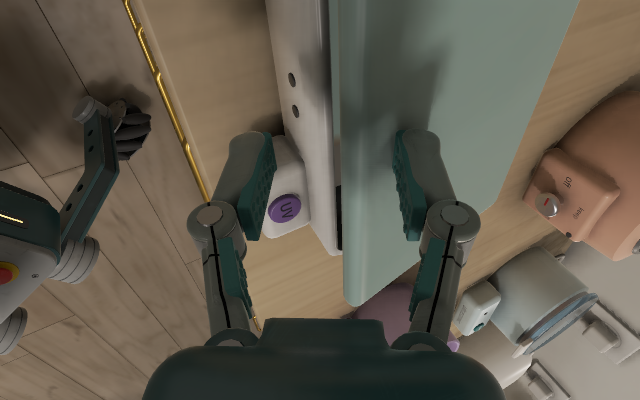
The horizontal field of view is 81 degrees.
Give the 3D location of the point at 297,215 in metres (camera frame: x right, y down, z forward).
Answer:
(-0.012, 0.008, 0.203)

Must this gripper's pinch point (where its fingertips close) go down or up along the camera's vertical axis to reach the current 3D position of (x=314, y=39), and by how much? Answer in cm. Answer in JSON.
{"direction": "up", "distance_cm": 4.2}

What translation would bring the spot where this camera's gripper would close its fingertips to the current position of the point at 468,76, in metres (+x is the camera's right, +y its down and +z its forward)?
(0.046, -0.031, 0.007)

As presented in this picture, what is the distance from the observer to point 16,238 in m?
0.53

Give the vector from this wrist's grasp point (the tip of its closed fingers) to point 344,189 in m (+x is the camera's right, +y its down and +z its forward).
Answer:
(0.004, 0.007, 0.012)

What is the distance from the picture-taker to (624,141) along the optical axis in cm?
32.1

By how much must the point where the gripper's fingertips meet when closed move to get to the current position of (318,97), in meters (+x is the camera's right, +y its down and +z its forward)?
(-0.005, -0.027, 0.017)

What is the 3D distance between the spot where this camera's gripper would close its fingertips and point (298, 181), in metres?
0.07

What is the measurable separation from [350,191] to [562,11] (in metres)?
0.11

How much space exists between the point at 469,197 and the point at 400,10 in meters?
0.13

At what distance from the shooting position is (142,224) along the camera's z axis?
1163mm

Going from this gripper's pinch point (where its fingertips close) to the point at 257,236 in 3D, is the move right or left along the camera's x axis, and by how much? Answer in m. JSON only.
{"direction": "left", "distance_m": 0.022}

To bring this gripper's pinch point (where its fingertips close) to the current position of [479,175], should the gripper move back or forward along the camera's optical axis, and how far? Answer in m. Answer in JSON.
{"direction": "forward", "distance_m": 0.067}

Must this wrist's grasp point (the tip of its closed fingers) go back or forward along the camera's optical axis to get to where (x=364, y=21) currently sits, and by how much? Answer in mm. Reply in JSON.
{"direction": "back", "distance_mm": 32}

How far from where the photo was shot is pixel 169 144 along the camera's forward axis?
103.3 cm

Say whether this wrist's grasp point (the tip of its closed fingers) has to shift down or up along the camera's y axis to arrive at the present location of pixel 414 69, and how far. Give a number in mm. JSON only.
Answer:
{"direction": "up", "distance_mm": 27}

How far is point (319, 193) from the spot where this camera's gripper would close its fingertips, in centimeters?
6.1

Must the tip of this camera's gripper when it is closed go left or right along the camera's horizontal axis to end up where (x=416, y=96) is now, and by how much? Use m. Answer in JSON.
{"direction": "right", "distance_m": 0.026}

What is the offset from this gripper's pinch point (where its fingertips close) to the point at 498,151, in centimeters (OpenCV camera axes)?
(8.4, -1.3, 6.4)
